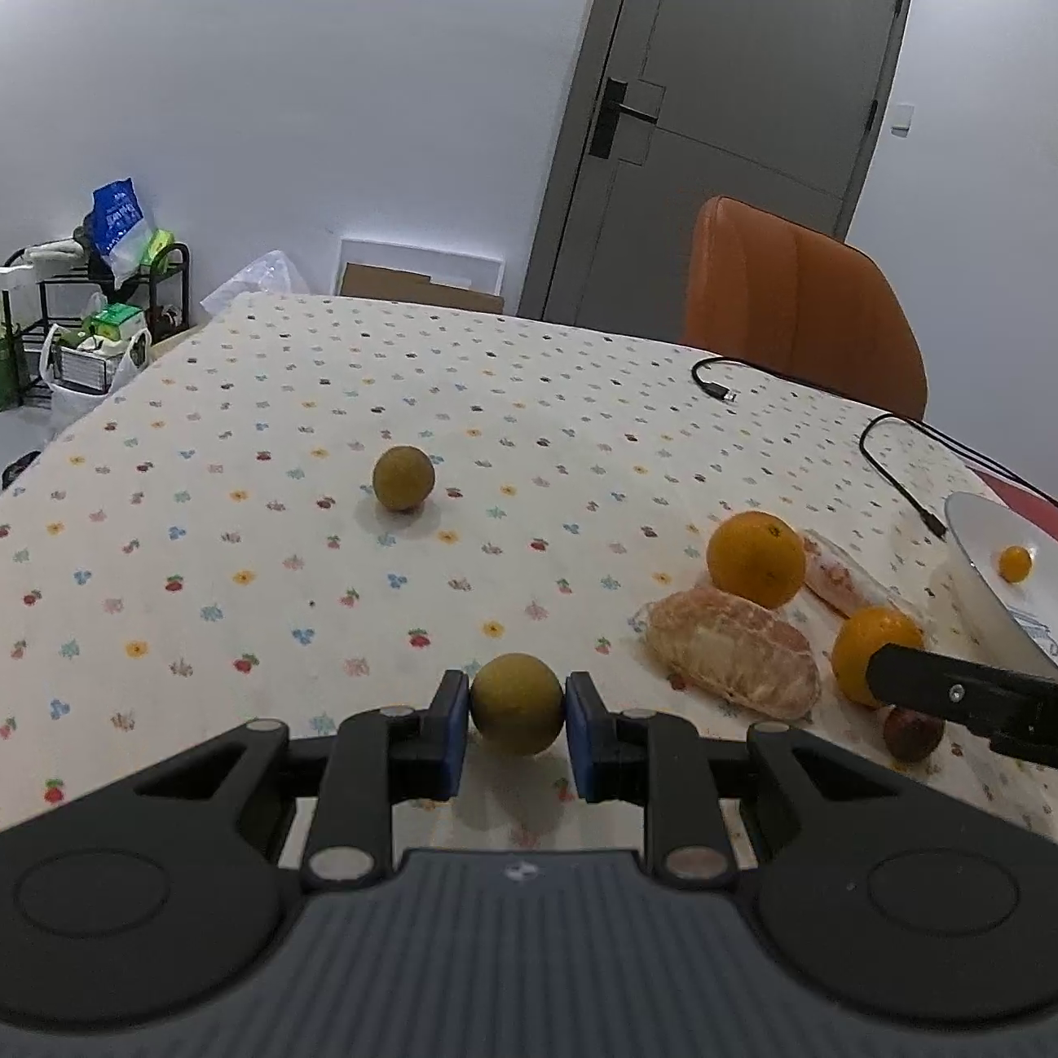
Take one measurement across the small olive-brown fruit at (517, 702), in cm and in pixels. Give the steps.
Real size: about 2.5 cm
Opposite edges: (517, 653), (517, 756)
Size in pixels = 756 - 653 = 103 px
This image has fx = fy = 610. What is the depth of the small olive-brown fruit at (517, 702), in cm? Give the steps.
Depth = focal length * real size / size in pixels = 610 * 2.5 / 103 = 14.8 cm
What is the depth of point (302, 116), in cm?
123.8
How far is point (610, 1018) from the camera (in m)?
0.039
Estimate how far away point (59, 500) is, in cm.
20.1
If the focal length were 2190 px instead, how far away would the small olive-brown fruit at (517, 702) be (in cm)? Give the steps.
Depth = focal length * real size / size in pixels = 2190 * 2.5 / 103 = 53.2 cm
